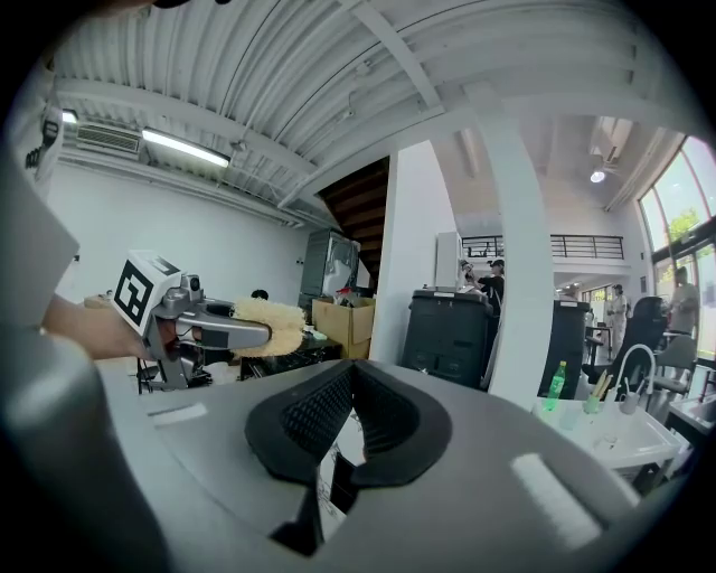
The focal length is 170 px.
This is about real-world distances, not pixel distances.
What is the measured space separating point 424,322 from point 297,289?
3.032 metres

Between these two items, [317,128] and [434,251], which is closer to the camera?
[317,128]

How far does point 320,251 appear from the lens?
2.005 meters

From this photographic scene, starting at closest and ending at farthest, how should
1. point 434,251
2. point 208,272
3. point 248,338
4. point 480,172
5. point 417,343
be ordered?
point 248,338 → point 417,343 → point 434,251 → point 208,272 → point 480,172

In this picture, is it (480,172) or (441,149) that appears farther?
(480,172)

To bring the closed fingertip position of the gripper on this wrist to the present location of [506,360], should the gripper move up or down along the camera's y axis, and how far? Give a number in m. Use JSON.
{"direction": "down", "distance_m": 0.288}

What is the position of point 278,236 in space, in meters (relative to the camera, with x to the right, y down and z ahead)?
(-1.638, -0.906, 3.291)

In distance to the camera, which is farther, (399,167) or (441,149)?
(441,149)

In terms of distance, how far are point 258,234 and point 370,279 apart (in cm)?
237.7

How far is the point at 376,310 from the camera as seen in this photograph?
1.288m

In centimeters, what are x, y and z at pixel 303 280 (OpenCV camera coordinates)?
(-68.8, 0.4, 215.0)

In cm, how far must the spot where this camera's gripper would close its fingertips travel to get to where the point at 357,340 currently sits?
114.3

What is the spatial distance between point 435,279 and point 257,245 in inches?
124.67

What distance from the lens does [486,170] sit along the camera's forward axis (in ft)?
8.996

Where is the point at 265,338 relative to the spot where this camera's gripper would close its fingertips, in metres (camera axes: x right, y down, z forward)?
(-0.099, 0.016, 0.072)

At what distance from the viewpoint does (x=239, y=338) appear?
161 millimetres

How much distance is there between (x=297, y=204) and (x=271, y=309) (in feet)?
10.381

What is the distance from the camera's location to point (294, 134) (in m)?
1.473

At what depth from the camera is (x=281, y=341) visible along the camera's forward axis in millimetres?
193

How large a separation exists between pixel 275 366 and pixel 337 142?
2175 millimetres

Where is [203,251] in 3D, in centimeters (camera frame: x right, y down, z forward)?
(-263.4, -49.4, 229.2)

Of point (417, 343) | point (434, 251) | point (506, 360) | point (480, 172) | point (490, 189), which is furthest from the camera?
point (490, 189)

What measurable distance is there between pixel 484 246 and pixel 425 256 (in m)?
4.842

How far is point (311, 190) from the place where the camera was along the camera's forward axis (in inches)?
89.57

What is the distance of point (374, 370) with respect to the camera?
0.093m

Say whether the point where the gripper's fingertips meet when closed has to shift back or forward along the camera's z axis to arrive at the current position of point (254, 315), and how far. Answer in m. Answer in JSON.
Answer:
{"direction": "forward", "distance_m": 0.075}

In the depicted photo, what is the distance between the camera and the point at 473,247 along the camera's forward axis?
518.0cm
